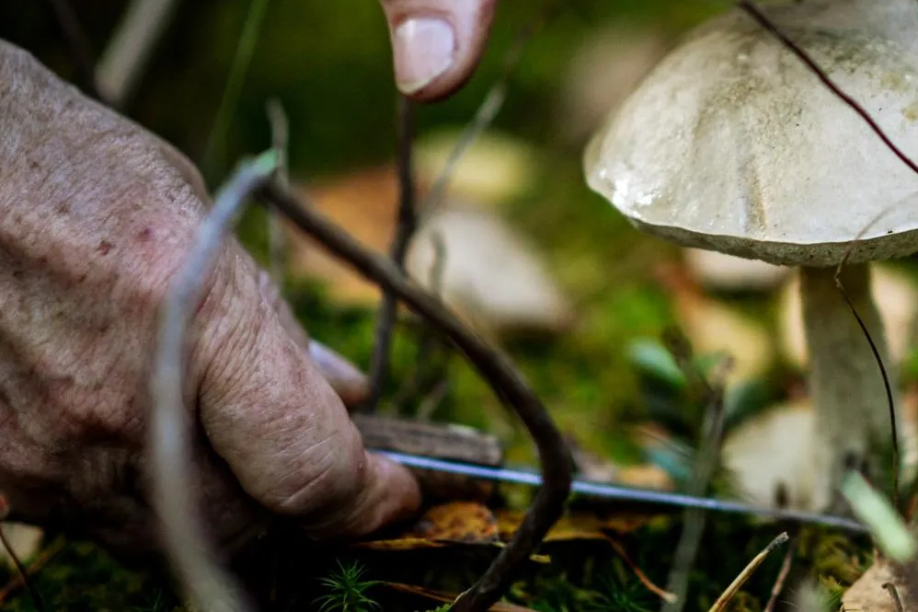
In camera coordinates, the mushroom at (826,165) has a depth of 0.277 meters.
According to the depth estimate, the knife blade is 0.325 meters from the camera.
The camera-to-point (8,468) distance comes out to 0.294 meters.
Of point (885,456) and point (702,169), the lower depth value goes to point (702,169).
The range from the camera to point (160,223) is 0.295 meters.
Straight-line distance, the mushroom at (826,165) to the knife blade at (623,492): 0.094 meters.
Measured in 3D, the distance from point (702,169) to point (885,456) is 0.104 meters.
